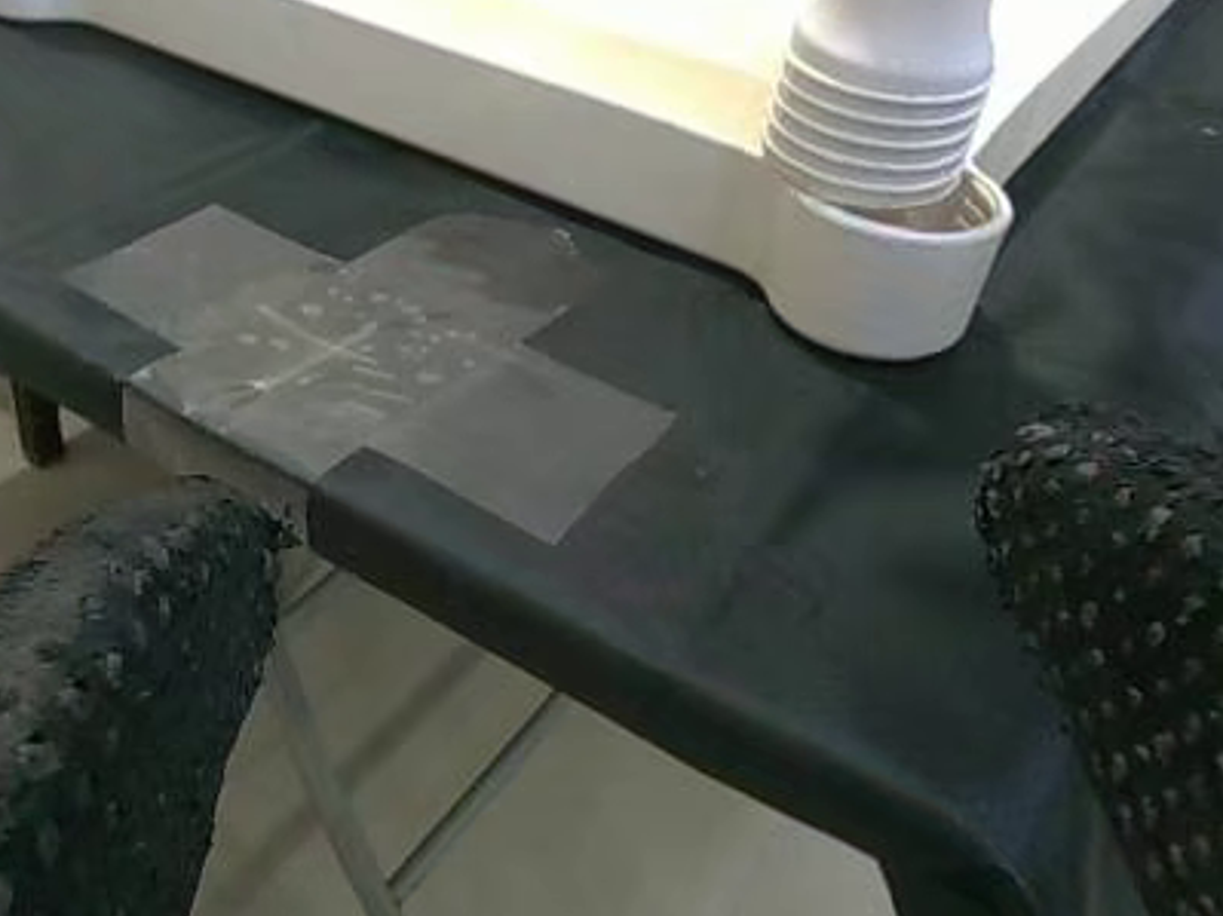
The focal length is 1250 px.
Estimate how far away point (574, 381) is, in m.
0.270
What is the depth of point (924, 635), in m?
0.210
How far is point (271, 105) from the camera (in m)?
0.385
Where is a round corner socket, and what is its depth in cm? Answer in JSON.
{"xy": [878, 286], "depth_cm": 27.7}
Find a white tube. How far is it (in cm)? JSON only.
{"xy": [887, 81], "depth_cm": 27.3}
